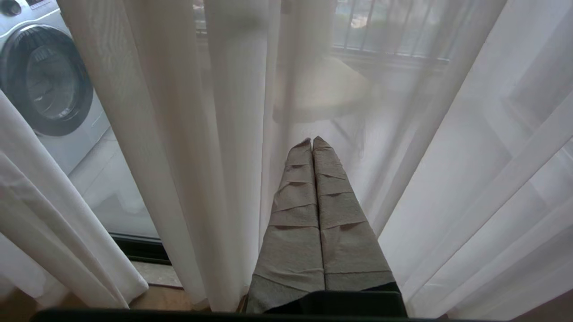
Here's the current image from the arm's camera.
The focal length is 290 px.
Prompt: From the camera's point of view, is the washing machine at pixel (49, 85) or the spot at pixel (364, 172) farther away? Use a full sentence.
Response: Depth comparison of the spot at pixel (364, 172) and the washing machine at pixel (49, 85): the farther is the washing machine at pixel (49, 85).

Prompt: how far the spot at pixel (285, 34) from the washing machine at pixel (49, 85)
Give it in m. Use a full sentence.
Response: Measured in 3D, the distance from the spot at pixel (285, 34) to the washing machine at pixel (49, 85) is 1.274m.

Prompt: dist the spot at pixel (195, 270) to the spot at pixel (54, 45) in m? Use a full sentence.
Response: The segment joining the spot at pixel (195, 270) and the spot at pixel (54, 45) has a length of 1.133m.

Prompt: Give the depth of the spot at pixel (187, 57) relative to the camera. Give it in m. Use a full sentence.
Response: Measured from the camera, the spot at pixel (187, 57) is 0.375m away.

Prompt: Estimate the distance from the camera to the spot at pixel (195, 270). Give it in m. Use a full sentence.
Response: The spot at pixel (195, 270) sits 0.773m from the camera.

